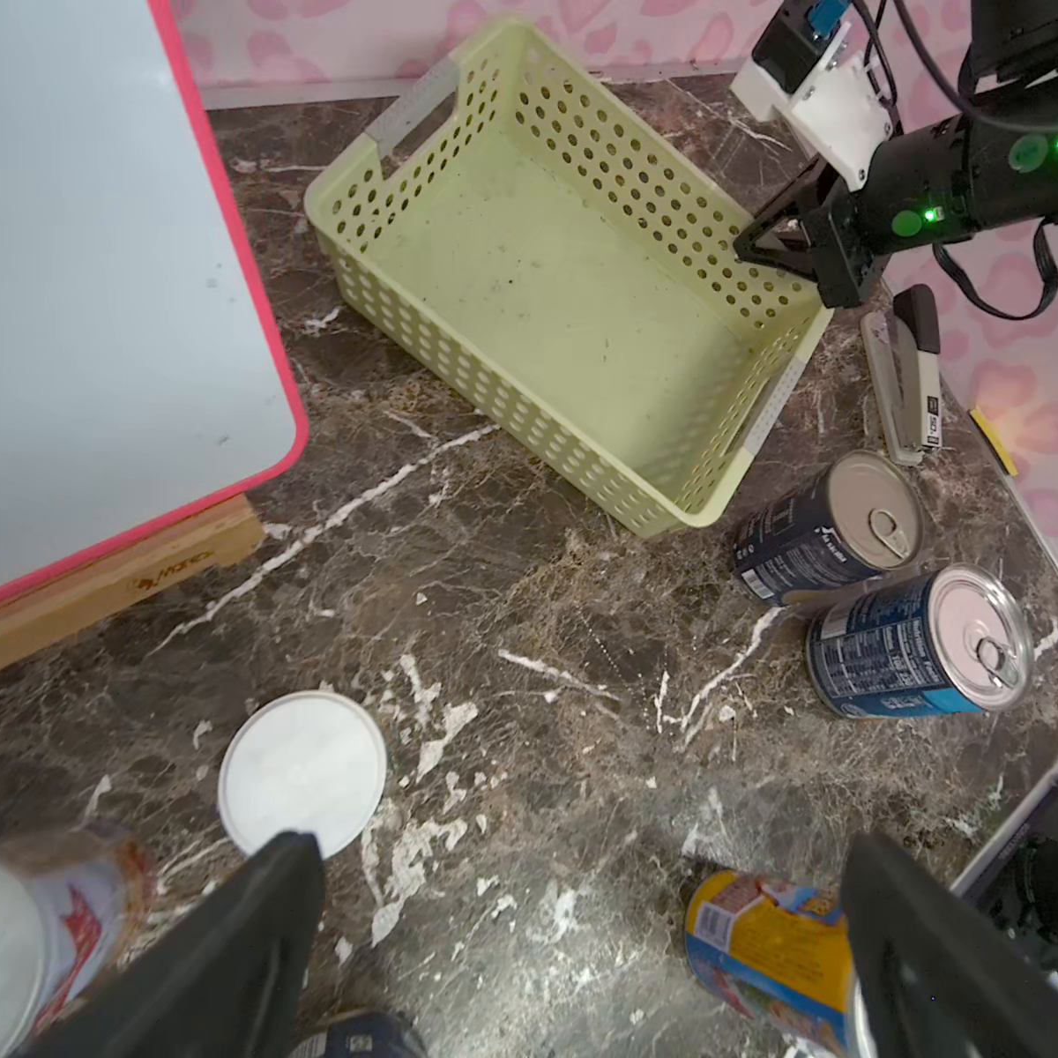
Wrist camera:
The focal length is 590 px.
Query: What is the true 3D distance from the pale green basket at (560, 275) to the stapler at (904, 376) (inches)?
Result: 12.9 inches.
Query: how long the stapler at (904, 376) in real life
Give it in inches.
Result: 6.0 inches.
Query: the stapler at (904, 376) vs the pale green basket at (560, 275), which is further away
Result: The stapler.
